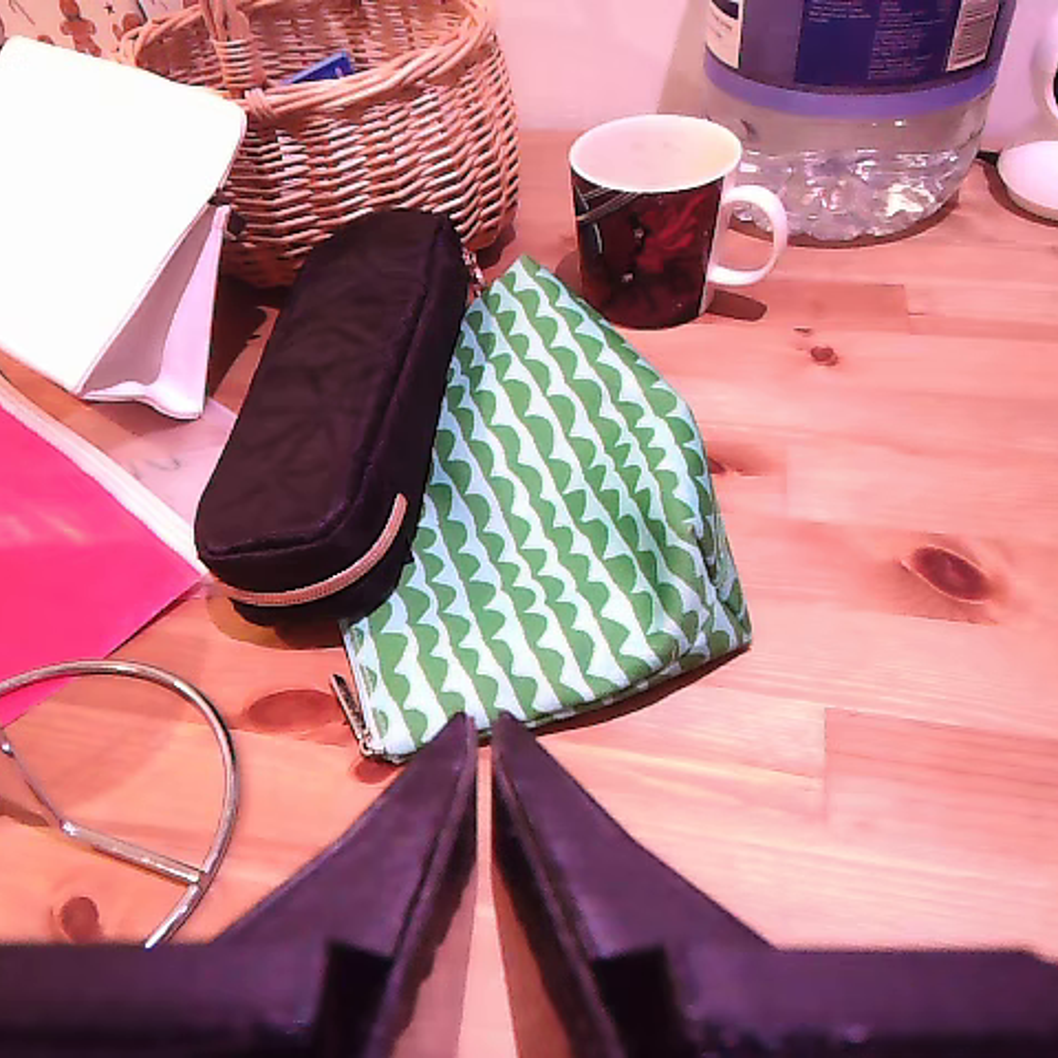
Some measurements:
camera to the mug at (651, 210) distance pls
Answer in a sentence. From the viewpoint of this photo, the mug at (651, 210) is 463 mm away.
What's the spatial distance between the wicker basket at (331, 113) and the mug at (651, 210)? Answer in a sentence. Measured in 3D, the distance from the wicker basket at (331, 113) to the mug at (651, 210) is 158 mm.
would the mug at (651, 210) be more than 45 mm across
Return a boolean. True
How far off is the wicker basket at (331, 113) from whoever took this picture? Answer in a sentence. From the viewpoint of this photo, the wicker basket at (331, 113) is 476 mm away.
